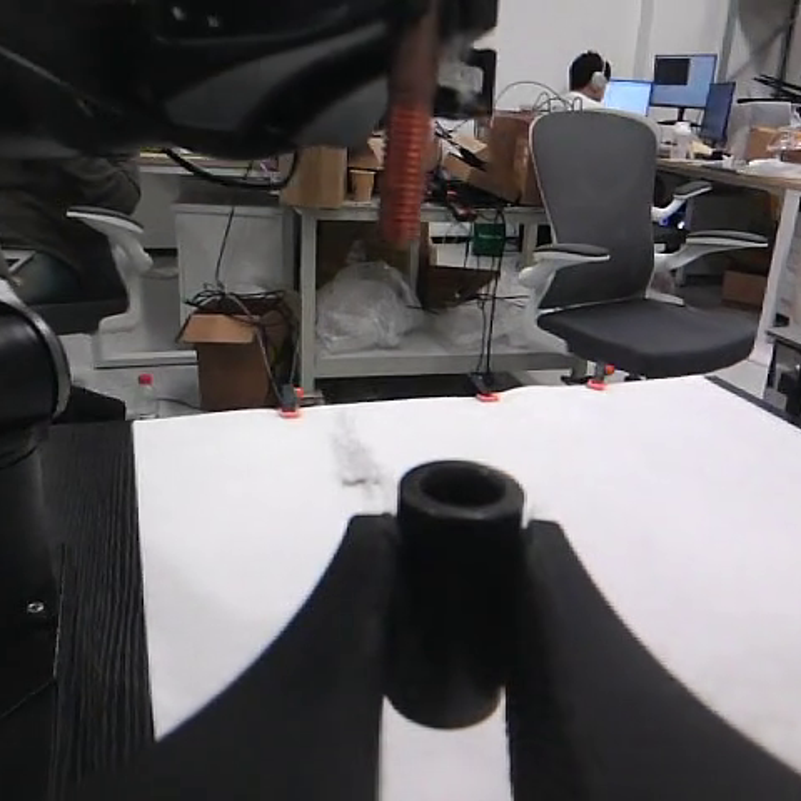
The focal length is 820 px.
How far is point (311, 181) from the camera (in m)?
2.249
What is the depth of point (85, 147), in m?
0.235
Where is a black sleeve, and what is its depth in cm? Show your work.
Location: (458, 574)
Opposite edges: (442, 727), (469, 462)
Size in the image = √((469 − 442)² + (727 − 462)²) = 266 px
Physical size ≈ 3.7 cm
Depth = focal length × physical size / size in the image = 820 × 3.7 / 266 = 11.4 cm
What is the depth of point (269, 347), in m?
2.382
